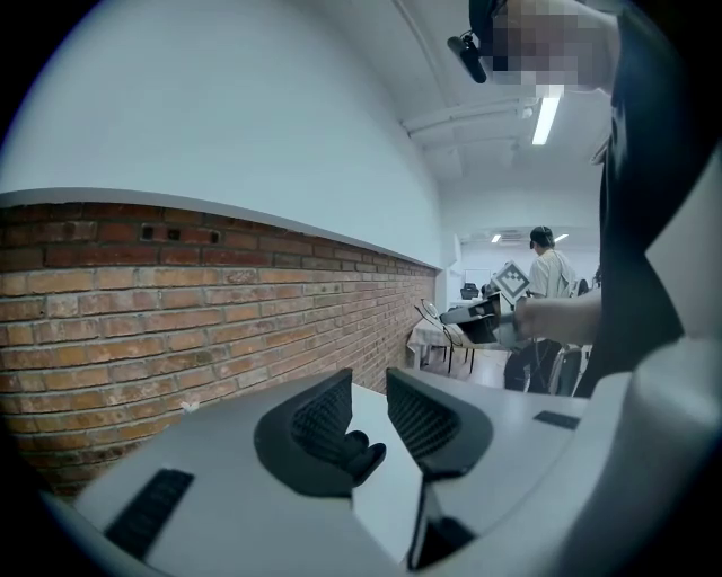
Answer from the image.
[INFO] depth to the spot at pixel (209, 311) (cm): 39.7
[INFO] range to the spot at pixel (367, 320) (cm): 107.7
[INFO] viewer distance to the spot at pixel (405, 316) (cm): 164.3
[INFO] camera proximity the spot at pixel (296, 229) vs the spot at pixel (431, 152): spot at pixel (296, 229)
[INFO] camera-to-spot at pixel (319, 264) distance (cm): 75.9
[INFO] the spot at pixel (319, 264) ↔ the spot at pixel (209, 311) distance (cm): 47.6
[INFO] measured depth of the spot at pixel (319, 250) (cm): 75.4
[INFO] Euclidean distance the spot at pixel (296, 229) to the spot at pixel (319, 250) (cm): 19.0
